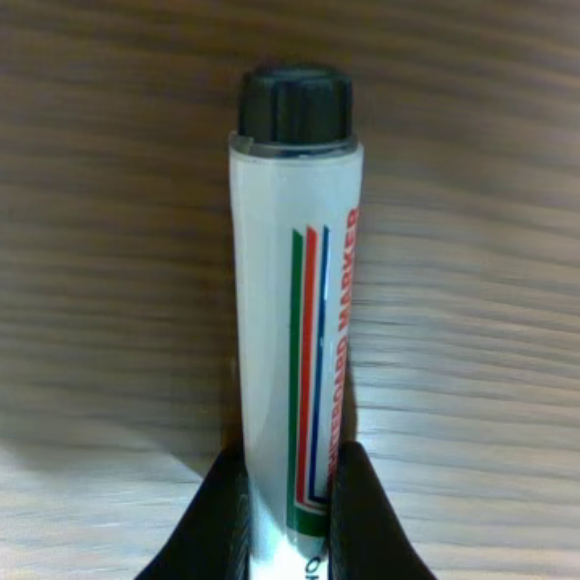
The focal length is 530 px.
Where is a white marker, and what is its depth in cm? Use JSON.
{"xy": [297, 152], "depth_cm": 5.8}
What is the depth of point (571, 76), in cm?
7.2
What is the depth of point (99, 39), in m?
0.063
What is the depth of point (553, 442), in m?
0.104
